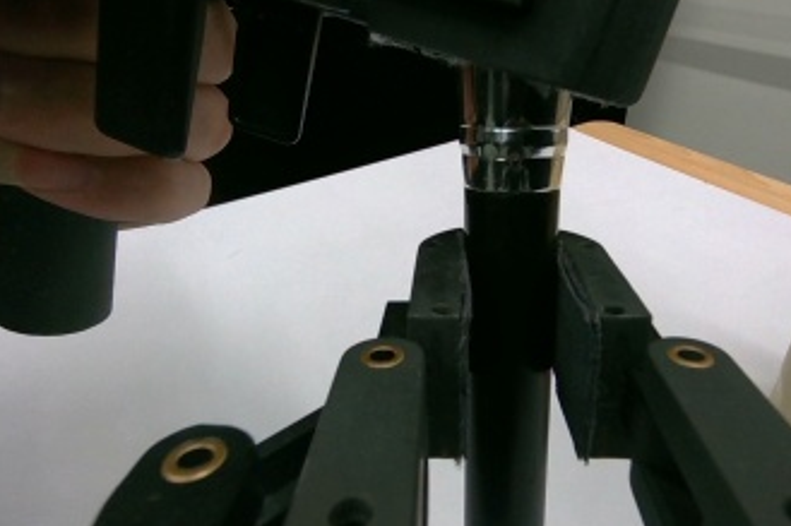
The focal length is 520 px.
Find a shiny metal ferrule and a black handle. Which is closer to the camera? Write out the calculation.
Shiny metal ferrule: at (515, 126), depth ~ 7.4 cm
Black handle: at (51, 246), depth ~ 12.6 cm
Depths: 7.4 < 12.6
Closer to the camera: shiny metal ferrule
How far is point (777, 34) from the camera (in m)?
1.278
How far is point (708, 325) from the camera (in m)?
0.284
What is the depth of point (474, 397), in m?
0.089
